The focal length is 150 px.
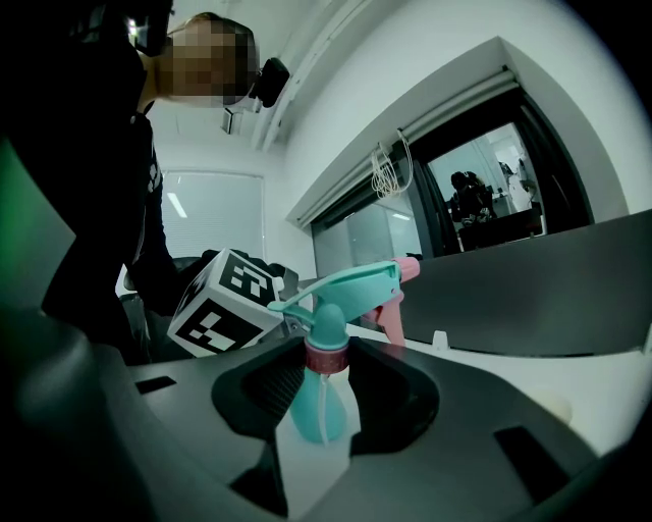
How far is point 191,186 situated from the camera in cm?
125.3

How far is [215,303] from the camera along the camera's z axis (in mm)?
91

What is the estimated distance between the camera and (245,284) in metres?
0.114

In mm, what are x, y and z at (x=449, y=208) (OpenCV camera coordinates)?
(751, -338, 775)

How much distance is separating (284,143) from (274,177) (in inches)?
25.15

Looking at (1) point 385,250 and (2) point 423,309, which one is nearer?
(2) point 423,309

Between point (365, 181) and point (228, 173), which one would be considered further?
point (228, 173)

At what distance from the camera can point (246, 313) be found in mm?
102

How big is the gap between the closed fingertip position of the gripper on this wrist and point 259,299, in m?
0.054

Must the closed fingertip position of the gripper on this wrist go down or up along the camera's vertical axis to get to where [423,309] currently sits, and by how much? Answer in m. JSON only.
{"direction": "down", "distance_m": 0.073}

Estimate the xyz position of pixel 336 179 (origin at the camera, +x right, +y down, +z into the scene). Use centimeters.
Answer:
(7.3, -64.7, 110.9)

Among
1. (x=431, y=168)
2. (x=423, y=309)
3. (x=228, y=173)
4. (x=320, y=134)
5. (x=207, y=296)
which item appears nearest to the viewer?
(x=207, y=296)

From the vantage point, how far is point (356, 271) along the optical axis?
0.317 ft

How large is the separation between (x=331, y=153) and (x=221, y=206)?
128.8 cm

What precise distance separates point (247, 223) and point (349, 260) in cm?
119.4

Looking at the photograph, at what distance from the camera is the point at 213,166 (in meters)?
1.378

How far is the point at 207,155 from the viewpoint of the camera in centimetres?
133.4

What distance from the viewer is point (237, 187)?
1527mm

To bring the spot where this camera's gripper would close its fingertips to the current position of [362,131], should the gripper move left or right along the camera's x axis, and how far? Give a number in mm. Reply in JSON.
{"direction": "right", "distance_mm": 198}

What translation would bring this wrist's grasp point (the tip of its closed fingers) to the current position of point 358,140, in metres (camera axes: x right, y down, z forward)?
(0.185, -0.765, 0.639)

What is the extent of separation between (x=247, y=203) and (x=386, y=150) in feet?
4.890

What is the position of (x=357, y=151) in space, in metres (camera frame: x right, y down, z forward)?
(0.186, -0.699, 0.832)

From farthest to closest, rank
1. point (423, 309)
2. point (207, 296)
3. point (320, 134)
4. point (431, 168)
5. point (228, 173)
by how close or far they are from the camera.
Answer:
point (228, 173) → point (320, 134) → point (431, 168) → point (423, 309) → point (207, 296)

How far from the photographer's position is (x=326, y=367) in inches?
3.53

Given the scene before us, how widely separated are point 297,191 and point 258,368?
1558mm

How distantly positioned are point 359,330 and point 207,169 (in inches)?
84.27
